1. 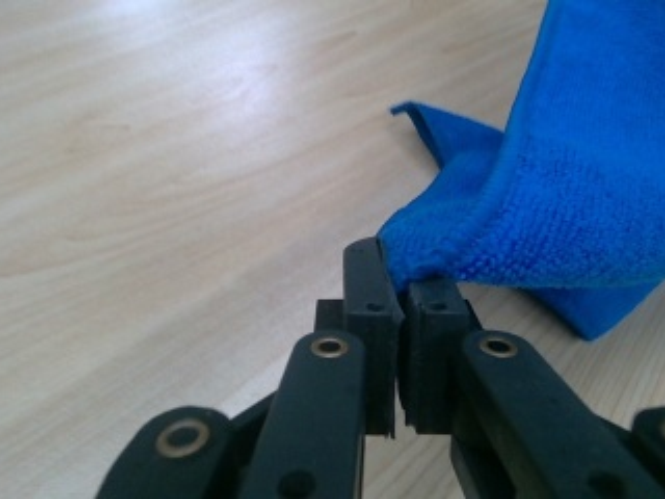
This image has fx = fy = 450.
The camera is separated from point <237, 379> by 7 inches.
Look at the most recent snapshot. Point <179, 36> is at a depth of 12 inches.
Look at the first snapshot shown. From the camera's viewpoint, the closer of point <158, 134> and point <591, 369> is point <591, 369>.
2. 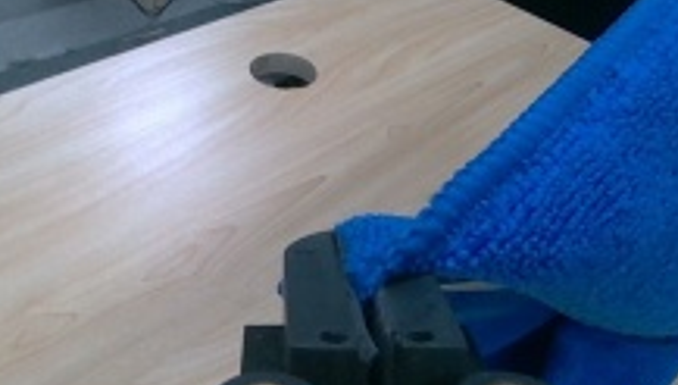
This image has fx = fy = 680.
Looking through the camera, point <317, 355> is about 3 inches away.
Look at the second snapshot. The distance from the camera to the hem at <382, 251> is 4 inches.
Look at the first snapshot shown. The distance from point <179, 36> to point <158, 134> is 4 inches.
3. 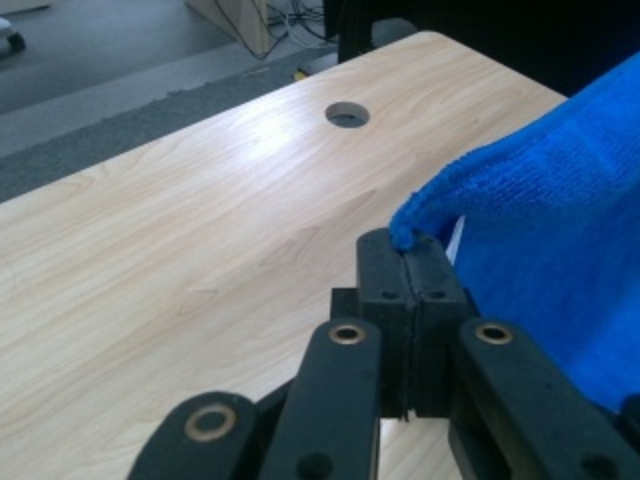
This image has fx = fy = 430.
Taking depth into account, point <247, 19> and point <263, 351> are 63 inches apart.
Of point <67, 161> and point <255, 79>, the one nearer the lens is point <67, 161>.
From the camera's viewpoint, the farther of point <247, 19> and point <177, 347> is point <247, 19>.
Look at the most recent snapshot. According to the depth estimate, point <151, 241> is 14 inches from the camera.
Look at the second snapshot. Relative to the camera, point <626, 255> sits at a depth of 5 inches.
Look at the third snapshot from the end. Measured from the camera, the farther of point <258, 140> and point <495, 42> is point <495, 42>.
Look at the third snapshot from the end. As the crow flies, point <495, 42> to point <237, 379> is 12 inches.
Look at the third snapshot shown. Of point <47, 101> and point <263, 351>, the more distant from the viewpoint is point <47, 101>.
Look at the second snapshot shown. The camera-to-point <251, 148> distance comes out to 17 inches.
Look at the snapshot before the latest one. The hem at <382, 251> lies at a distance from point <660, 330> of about 3 inches.
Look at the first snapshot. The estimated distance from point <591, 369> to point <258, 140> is 8 inches.
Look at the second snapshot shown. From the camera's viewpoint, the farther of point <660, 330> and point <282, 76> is point <282, 76>.
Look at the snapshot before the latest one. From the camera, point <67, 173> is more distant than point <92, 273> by 2 inches.
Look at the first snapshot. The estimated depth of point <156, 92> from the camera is 10 inches.
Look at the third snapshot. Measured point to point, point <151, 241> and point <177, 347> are 4 inches apart.
